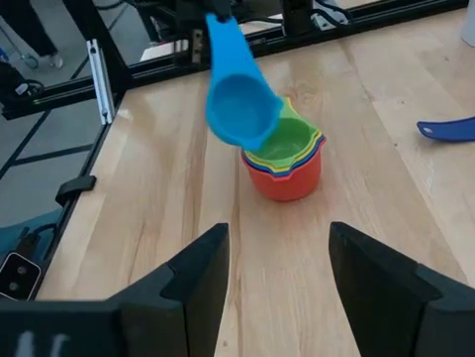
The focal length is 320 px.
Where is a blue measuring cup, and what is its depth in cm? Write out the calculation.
Position in the image: (243, 105)
Edge pixels: (244, 37), (244, 148)
Size in pixels = 148 - 37 = 111 px
True size ≈ 10.1 cm
Depth = focal length · true size / size in pixels = 320 · 10.1 / 111 = 29.1 cm
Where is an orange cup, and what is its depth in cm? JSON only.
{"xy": [283, 188], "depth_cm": 32.0}
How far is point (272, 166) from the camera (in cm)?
30.5
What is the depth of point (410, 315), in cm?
6.1
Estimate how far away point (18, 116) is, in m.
0.670
